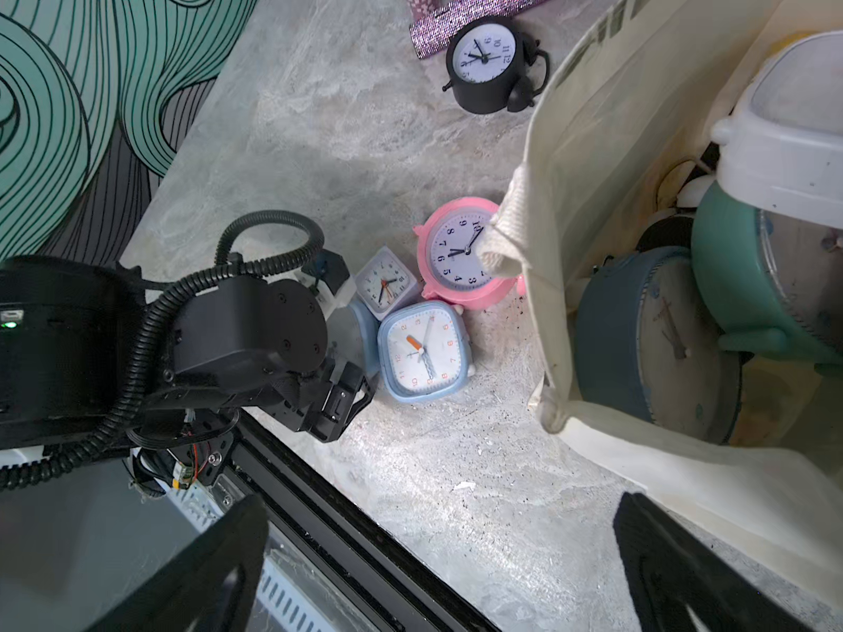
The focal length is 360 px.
In a horizontally flipped copy of this photo, which side of the teal clock near (772,264) would the light blue alarm clock near (428,369) be on: left or right?
Answer: right
Suppose I flip the picture like a mirror. Where does the teal clock near (772,264) land relative to the light blue alarm clock near (428,369): right or left?
Answer: left
After rotating the image 180 degrees, would the teal clock near (772,264) be shown lower than the light blue alarm clock near (428,369)?
Answer: yes
Is the sign of range_to(the light blue alarm clock near (428,369)) minus range_to(the teal clock near (772,264)) positive or negative?
Answer: positive
To crop the light blue alarm clock near (428,369) out of the photo while keeping the teal clock near (772,264), which edge should you trim from: top or bottom?
Answer: bottom
